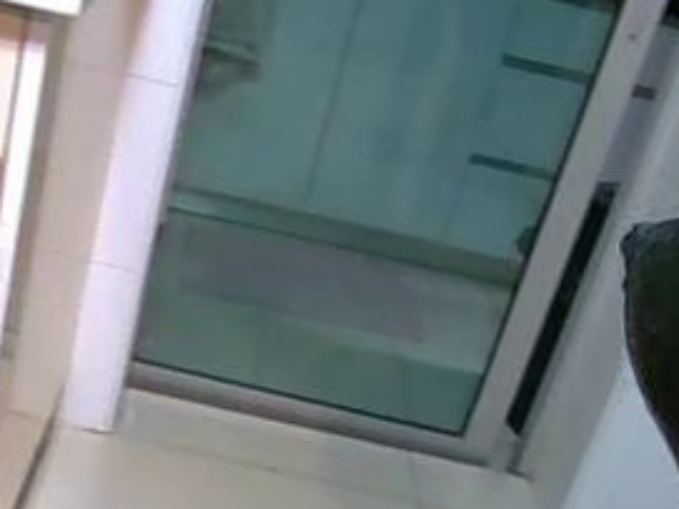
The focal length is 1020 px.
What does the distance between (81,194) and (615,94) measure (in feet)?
2.172

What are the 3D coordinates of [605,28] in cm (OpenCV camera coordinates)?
(32.0, -27.7, 125.0)

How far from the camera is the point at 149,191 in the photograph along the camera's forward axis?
3.660 feet

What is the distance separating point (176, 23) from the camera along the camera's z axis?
105.9 cm

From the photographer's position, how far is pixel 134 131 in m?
1.084

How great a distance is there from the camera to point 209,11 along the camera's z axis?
3.972 ft

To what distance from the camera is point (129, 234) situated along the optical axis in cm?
112.9

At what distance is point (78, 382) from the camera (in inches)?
47.49

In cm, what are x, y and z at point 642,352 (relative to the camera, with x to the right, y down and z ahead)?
(2.9, 0.9, 10.3)

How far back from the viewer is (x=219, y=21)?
1237 mm

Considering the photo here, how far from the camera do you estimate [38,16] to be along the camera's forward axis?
2.190 ft

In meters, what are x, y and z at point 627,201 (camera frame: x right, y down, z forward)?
(0.345, -0.067, 1.270)

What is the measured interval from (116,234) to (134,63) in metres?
0.197

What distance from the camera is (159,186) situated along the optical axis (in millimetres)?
1118

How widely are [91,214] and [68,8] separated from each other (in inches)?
16.98
